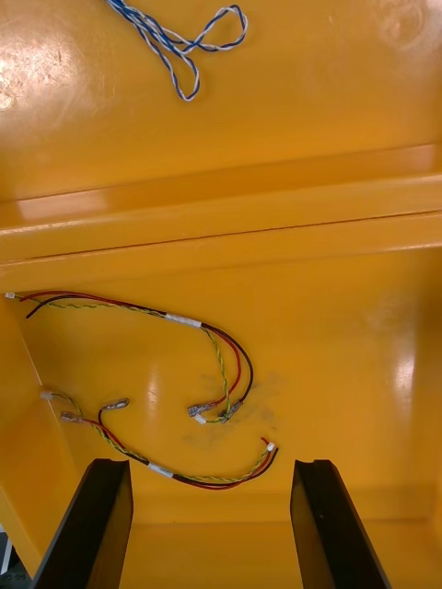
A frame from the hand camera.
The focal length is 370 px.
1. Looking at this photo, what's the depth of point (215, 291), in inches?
Somewhere near 9.1 inches.
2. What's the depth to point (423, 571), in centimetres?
27.7 centimetres or so.
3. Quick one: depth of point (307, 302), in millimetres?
231 millimetres from the camera.
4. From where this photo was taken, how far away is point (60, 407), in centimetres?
I'd estimate 28.1 centimetres.
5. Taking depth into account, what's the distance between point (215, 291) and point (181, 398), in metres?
Around 0.091 metres, point to point.
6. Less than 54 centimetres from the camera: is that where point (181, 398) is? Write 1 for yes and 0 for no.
1
